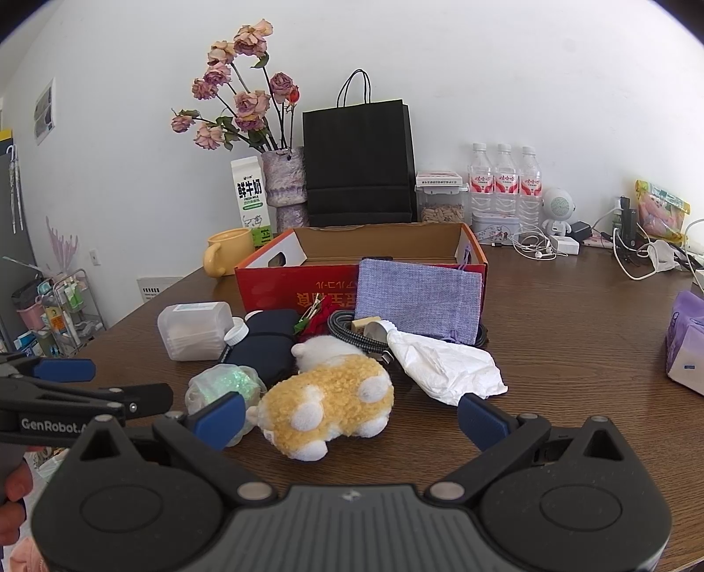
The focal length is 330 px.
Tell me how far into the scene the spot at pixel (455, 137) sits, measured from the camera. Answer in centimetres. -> Approximately 69.3 centimetres.
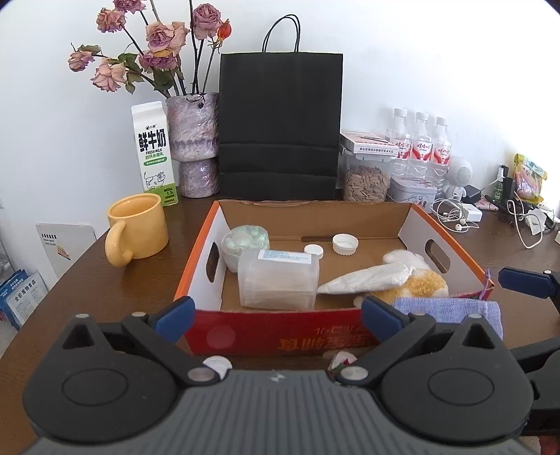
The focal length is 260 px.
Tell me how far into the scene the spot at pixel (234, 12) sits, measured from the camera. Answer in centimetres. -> Approximately 46.1 centimetres.
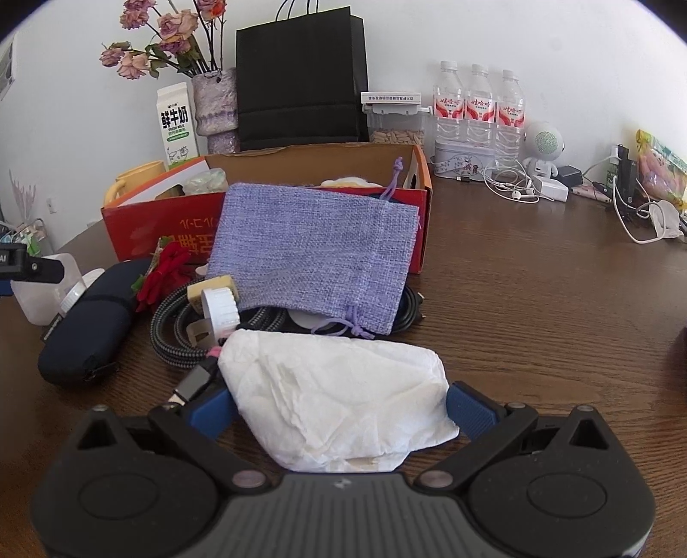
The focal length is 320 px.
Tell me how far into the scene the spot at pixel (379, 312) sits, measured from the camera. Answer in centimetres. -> Approximately 17.5 centimetres.
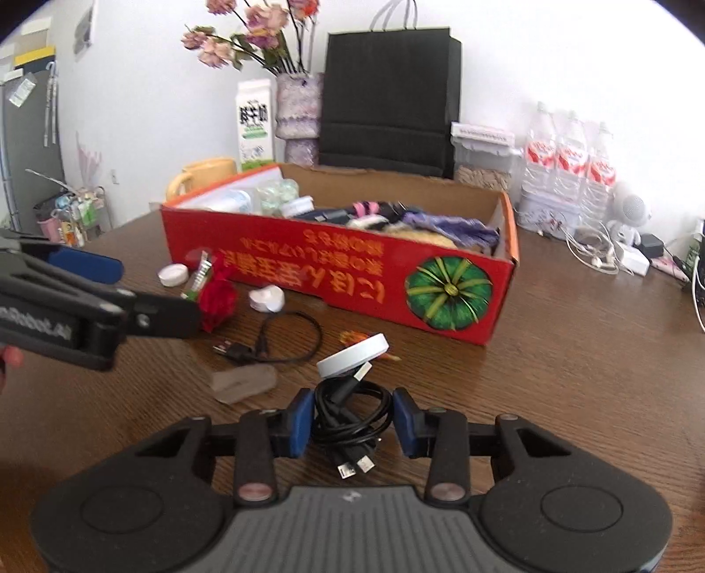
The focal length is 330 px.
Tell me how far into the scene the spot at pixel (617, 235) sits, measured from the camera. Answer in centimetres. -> Approximately 45.1 centimetres.
